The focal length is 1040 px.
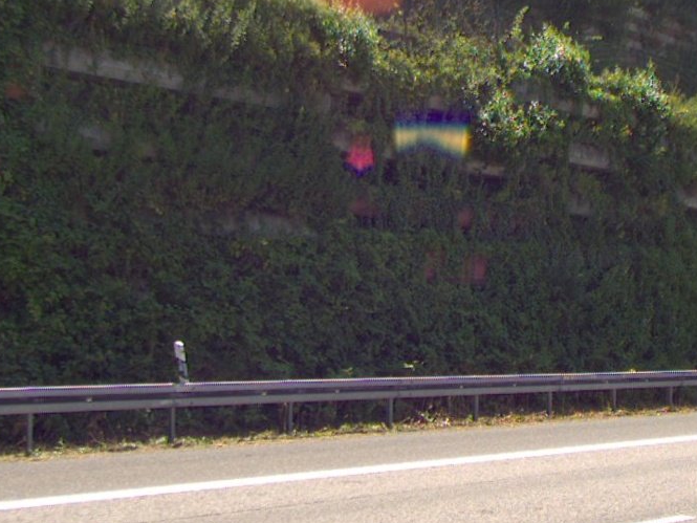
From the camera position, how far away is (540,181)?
24.2 meters

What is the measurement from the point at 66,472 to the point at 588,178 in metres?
17.3

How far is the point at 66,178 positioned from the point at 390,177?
7575 millimetres

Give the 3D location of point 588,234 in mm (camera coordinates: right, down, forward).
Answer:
(5707, -607, 24761)

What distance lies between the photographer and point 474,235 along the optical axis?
73.6 feet

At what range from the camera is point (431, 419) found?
1730 cm

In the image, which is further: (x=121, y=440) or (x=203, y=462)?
(x=121, y=440)

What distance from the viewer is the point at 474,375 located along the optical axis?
1720 centimetres

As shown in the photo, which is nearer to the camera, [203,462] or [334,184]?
[203,462]

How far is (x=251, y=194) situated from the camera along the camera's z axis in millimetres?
19321

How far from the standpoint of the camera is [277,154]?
62.9 ft

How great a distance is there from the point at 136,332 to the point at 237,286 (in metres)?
2.13

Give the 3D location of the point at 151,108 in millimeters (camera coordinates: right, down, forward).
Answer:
(-3367, -2494, 18022)

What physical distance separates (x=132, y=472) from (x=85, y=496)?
1.19 meters

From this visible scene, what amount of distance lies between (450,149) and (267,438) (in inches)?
406

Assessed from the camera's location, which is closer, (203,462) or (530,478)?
(530,478)

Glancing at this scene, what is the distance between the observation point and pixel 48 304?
15.7 m

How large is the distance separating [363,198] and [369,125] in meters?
1.47

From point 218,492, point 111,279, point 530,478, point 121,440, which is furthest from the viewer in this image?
point 111,279

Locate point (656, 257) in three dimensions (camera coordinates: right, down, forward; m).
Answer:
(7.75, -0.08, 26.09)

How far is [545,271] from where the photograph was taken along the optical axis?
2348 cm

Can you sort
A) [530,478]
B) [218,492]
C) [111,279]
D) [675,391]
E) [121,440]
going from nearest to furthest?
[218,492] → [530,478] → [121,440] → [111,279] → [675,391]

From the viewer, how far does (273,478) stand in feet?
33.5
